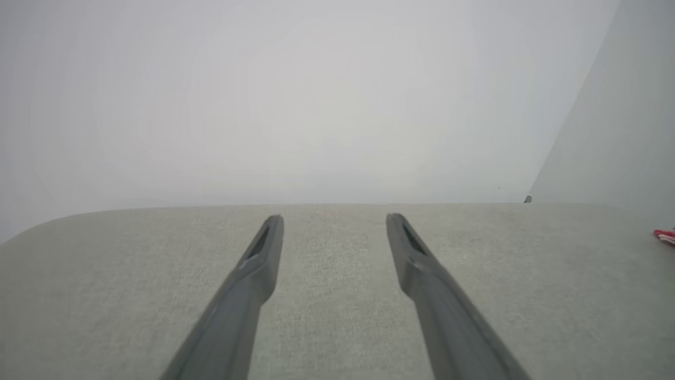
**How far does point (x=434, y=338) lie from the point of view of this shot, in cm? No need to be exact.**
Around 6 cm.

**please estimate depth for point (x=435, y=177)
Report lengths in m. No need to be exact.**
Around 0.60 m.

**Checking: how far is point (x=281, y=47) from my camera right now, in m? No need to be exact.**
Around 0.42 m.

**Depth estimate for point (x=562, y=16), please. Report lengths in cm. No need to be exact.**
Around 49 cm.

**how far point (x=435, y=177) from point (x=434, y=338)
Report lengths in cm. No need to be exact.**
Around 58 cm.

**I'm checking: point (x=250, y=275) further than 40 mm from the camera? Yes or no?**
Yes.

